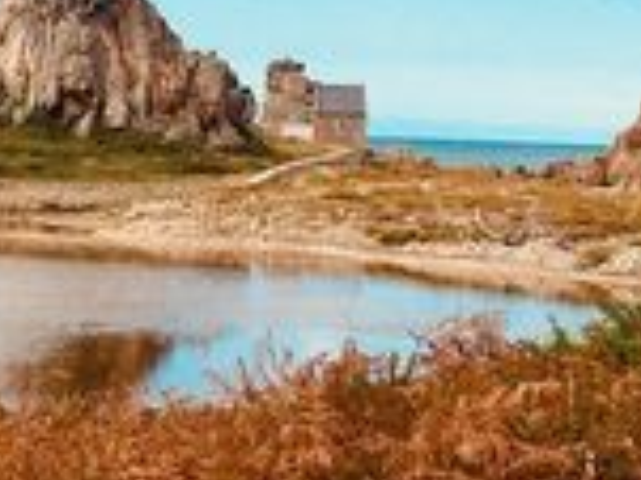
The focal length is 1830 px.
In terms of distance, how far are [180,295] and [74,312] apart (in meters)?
7.30

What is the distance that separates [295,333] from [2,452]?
96.4 feet

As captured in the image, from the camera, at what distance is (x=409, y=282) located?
60.3 metres

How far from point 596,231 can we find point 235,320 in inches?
1436

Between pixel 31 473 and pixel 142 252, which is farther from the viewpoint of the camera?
pixel 142 252

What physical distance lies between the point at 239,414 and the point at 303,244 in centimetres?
6704

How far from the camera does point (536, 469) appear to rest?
1113 cm

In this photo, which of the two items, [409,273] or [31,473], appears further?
[409,273]

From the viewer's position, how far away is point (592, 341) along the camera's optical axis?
14.0 meters

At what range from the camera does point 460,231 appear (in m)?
78.3

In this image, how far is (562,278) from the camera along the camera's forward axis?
63.5 meters

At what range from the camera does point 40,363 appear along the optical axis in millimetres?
33478

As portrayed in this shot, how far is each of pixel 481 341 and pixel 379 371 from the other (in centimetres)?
102

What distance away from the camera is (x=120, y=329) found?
40514mm

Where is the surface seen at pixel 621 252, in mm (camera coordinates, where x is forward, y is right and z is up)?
(69413, 11090, -476)

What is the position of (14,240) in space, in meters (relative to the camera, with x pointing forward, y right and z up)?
(75.33, -12.69, 0.00)

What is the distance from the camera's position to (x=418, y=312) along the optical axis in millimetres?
49210

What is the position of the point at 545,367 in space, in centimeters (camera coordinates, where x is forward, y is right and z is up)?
(1321, 158, -90)

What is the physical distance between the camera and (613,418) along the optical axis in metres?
11.8

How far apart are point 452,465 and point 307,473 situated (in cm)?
87
